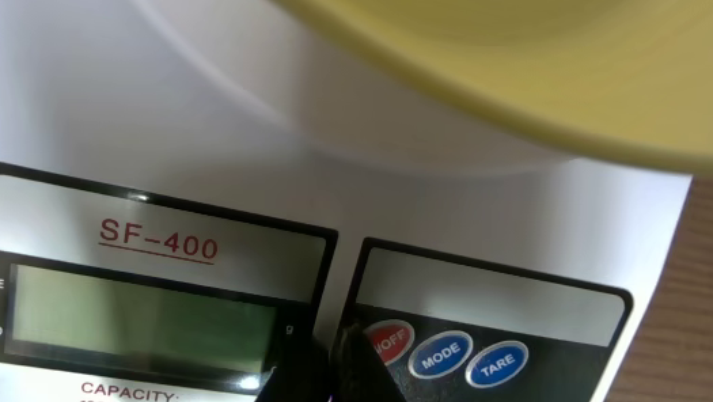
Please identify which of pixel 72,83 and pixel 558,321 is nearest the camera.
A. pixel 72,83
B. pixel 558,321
A
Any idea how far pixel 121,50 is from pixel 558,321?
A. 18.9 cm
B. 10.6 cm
B
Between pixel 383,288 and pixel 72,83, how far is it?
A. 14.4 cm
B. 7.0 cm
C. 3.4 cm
B
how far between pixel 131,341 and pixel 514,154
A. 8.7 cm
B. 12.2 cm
A
